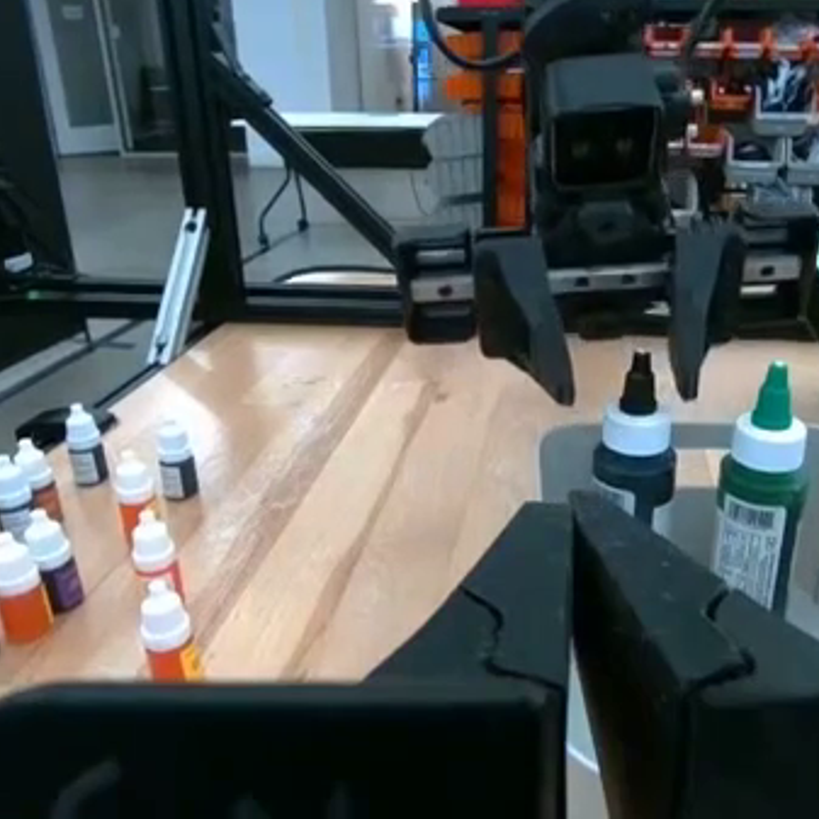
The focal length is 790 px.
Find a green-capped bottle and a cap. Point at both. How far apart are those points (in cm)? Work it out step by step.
Green-capped bottle: pixel (764, 482), depth ≈ 30.2 cm
Cap: pixel (164, 616), depth ≈ 30.0 cm
Gap across the image ≈ 23.6 cm
Depth gap = 30.2 - 30.0 = 0.2 cm
Total distance = √(gap across the image² + depth gap²) = √(23.6² + 0.2²) = 23.6 cm
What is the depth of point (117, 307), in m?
0.765
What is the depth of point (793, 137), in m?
2.045
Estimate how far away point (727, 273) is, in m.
0.327
